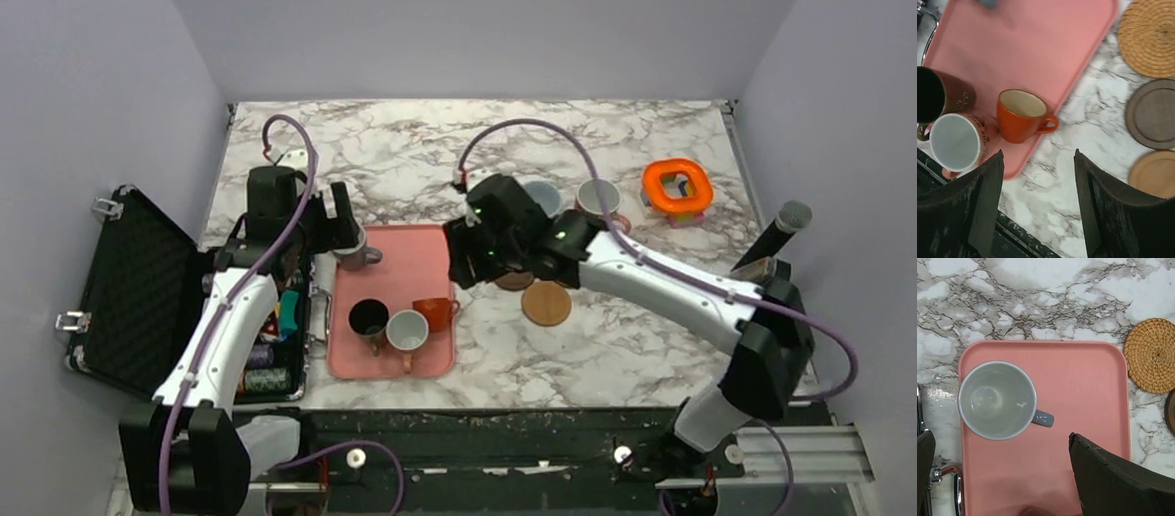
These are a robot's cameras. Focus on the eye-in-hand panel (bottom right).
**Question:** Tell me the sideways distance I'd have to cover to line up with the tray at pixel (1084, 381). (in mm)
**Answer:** right: 103 millimetres

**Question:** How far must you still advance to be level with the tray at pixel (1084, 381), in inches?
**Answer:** 6.0 inches

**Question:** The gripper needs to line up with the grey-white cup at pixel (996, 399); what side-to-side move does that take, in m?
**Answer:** left: 0.011 metres

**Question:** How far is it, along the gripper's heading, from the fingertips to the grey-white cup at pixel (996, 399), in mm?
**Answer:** 112 millimetres

